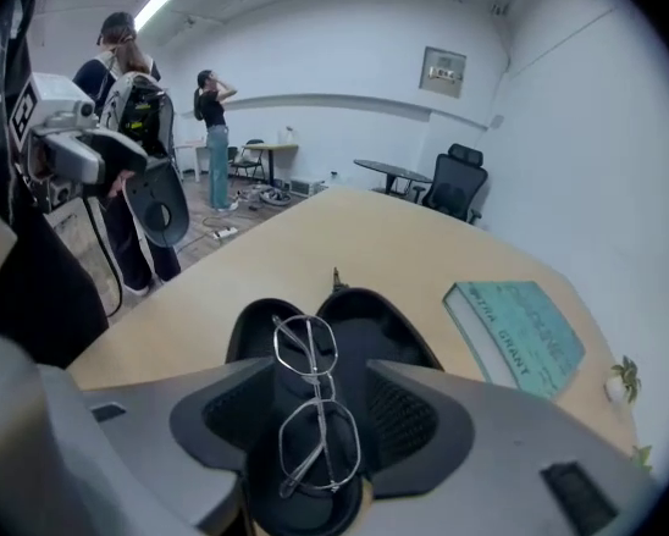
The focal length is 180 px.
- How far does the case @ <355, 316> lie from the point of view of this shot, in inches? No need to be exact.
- Roughly 7 inches from the viewpoint.
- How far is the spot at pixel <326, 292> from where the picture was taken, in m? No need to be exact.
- Its depth is about 0.22 metres.
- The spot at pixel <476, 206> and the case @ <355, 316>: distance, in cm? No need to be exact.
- Around 225 centimetres, point to point.
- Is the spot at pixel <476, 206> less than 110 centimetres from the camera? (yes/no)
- No.
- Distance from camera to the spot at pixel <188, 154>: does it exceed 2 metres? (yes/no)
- Yes.
